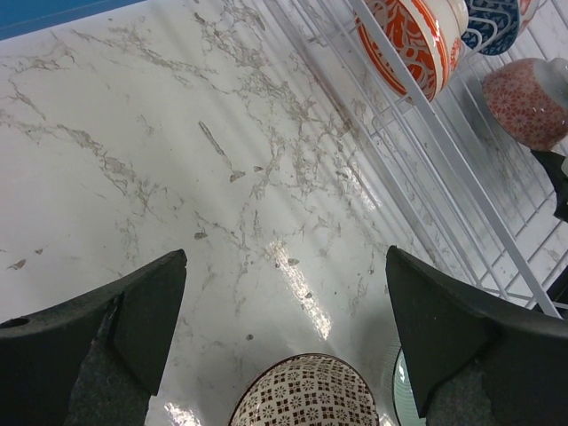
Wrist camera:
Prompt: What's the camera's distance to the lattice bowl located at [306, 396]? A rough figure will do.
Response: 29 centimetres

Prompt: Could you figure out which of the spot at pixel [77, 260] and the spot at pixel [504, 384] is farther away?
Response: The spot at pixel [77, 260]

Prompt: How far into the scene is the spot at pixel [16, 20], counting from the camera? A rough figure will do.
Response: 26 centimetres

